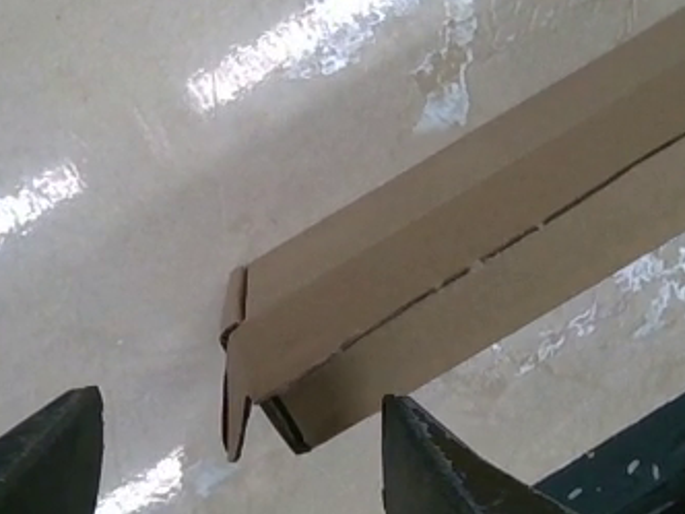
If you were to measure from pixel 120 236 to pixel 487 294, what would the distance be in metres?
0.167

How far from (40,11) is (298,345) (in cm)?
19.5

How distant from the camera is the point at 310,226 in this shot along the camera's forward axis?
0.293 m

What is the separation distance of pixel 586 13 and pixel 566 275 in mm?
166

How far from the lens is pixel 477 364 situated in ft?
1.003

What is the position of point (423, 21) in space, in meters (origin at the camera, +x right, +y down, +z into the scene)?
(0.029, -0.084, 0.294)

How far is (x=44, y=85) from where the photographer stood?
11.09 inches

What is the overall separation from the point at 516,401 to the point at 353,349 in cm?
16.4

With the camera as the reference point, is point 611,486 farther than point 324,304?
Yes

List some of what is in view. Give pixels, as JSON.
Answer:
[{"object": "box", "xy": [601, 168]}]

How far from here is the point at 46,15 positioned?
0.280 metres

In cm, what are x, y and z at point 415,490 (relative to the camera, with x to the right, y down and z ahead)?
(1.0, 3.2, 11.1)

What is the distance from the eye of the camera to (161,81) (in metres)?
0.286

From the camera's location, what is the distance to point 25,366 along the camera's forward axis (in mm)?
288

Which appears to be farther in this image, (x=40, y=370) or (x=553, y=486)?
(x=553, y=486)

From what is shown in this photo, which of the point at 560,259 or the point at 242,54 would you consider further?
the point at 242,54

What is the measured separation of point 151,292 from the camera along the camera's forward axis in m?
0.291

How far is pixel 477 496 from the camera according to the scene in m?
0.095
